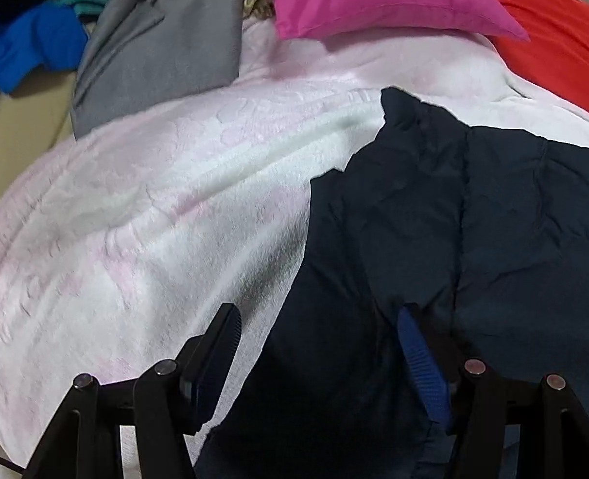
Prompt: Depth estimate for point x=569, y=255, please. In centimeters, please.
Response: 12.3

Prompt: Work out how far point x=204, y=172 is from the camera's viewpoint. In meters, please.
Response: 0.246

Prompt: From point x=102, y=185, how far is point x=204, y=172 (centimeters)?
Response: 12.4

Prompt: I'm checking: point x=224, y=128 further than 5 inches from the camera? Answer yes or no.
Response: yes

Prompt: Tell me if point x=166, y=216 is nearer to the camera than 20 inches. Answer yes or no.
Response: yes

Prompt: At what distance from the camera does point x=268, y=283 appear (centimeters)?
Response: 18.5

